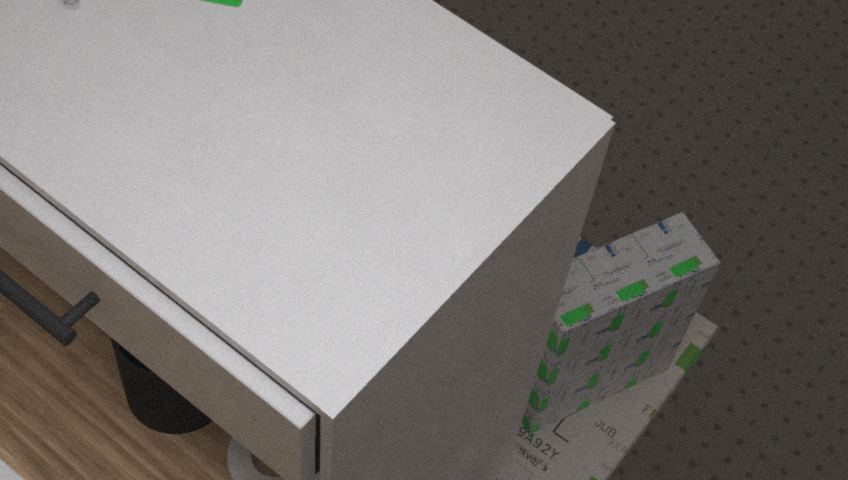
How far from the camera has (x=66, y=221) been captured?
2.489 ft

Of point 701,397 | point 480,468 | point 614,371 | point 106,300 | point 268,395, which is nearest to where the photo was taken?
point 268,395

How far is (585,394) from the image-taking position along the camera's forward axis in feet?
4.12

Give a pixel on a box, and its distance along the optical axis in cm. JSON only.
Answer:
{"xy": [620, 318], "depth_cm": 113.8}

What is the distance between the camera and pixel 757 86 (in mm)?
2346

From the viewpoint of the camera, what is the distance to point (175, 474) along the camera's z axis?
881 mm

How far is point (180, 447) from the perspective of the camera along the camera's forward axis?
0.89 m

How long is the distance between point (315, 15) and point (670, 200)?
1.43 meters

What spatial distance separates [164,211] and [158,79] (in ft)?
0.33

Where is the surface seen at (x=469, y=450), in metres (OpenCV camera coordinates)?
(0.037, 0.171, 1.055)

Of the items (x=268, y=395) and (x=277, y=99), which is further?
(x=277, y=99)

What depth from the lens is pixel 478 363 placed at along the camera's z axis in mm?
896

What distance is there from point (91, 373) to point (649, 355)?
56.5 centimetres

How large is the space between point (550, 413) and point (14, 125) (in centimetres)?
64.0

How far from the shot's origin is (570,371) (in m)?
1.18

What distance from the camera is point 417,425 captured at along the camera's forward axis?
85.6 centimetres

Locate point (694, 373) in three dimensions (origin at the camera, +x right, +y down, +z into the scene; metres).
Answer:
(0.419, 0.207, 2.013)

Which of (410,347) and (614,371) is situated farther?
(614,371)
